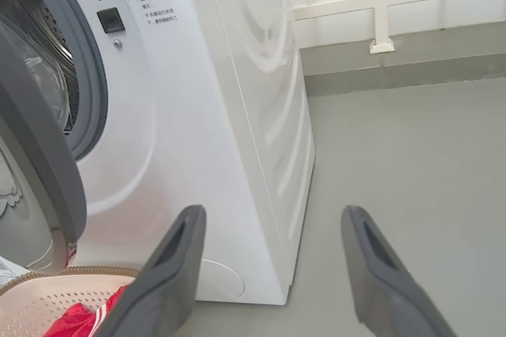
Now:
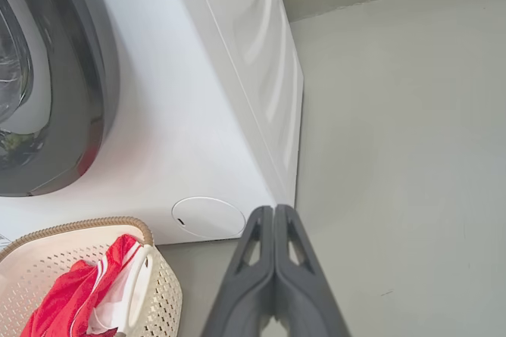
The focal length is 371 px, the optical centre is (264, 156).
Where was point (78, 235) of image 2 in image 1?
[81, 279]
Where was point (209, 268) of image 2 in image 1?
[205, 330]
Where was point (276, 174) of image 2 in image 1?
[280, 246]
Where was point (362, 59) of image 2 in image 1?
[372, 143]
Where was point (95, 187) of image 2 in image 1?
[104, 235]
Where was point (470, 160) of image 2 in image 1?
[465, 259]
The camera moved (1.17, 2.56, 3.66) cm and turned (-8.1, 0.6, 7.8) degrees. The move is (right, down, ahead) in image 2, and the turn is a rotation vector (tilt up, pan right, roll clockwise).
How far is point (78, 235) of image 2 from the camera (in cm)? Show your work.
In image 1: (81, 279)
Lens distortion: small
Without the rotation = (81, 279) rotated by (8.1, -0.6, -7.8) degrees = (98, 246)
Disparity in x = 98 − 78 = 20 px
Pixels from centre = 98 − 264 = -166 px
Depth = (focal length × move right − pixels from centre × move ahead) ÷ disparity = (371 × 1.17 − (-166) × 3.66) ÷ 20 = (434.07 − (-607.56)) ÷ 20 = 1041.63 ÷ 20 = 52.1 cm
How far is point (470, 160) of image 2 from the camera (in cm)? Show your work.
In image 1: (465, 259)
Lens distortion: small
Without the rotation = (465, 259) rotated by (8.1, -0.6, -7.8) degrees = (464, 177)
Disparity in y = 177 − 160 = 17 px
Pixels from centre = 177 − 156 = 21 px
Depth = (focal length × move down − pixels from centre × move ahead) ÷ disparity = (371 × 2.56 − 21 × 3.66) ÷ 17 = (949.76 − 76.86) ÷ 17 = 872.9 ÷ 17 = 51.3 cm
